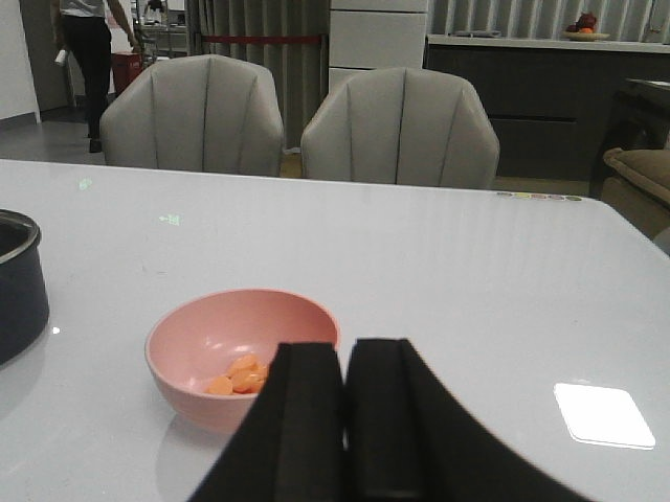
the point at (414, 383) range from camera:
9.7 centimetres
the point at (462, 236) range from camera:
70.9 centimetres
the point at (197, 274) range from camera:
58.1 centimetres
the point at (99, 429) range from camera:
36.2 centimetres
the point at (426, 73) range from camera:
134.1 centimetres
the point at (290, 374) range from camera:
10.1 centimetres
